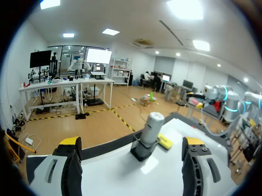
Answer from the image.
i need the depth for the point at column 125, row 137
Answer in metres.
0.404 metres.
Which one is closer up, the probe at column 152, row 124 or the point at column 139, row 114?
The probe at column 152, row 124.
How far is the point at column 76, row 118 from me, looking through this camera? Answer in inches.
58.8 inches.
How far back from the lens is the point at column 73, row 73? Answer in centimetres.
231.5 centimetres.
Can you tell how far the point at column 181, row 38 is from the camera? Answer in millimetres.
2100 millimetres.
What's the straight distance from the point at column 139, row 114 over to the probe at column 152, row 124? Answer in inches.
81.5 inches.
